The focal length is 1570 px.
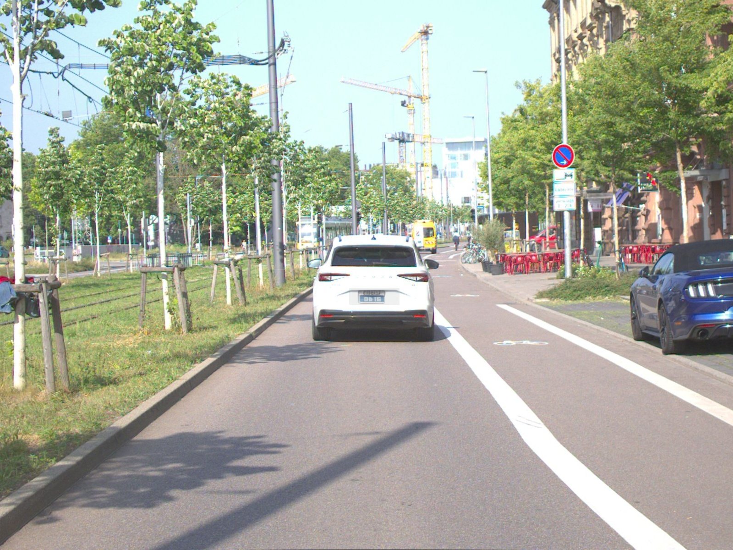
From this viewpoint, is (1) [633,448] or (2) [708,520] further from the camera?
(1) [633,448]

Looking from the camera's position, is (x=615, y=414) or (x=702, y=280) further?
(x=702, y=280)

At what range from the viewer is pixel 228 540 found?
787 centimetres

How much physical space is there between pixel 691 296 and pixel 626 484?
9.79m

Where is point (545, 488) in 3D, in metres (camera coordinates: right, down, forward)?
(1.11, 1.31, 9.68)

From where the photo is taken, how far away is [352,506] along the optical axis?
8.90 m

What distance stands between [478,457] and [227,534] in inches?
120

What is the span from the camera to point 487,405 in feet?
45.3

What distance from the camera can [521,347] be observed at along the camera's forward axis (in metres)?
20.4

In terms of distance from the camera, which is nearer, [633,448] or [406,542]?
[406,542]

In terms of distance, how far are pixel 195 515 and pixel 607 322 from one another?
17233mm

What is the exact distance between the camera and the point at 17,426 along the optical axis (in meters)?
11.9

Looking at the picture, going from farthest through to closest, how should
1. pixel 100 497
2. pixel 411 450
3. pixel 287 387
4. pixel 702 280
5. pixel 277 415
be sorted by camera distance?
pixel 702 280 → pixel 287 387 → pixel 277 415 → pixel 411 450 → pixel 100 497

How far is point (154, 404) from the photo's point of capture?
1299cm

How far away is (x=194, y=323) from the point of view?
23940mm

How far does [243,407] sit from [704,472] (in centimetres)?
466

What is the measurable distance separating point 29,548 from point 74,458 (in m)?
2.29

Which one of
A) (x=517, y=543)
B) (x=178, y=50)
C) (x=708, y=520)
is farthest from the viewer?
(x=178, y=50)

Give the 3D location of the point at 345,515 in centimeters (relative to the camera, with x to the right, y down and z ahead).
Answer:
(-12, 132, 868)

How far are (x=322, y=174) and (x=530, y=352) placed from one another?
4532 cm

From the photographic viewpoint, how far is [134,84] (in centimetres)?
2377

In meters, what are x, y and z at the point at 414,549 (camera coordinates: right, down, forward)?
(0.24, 1.36, 7.81)

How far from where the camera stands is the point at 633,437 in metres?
11.9
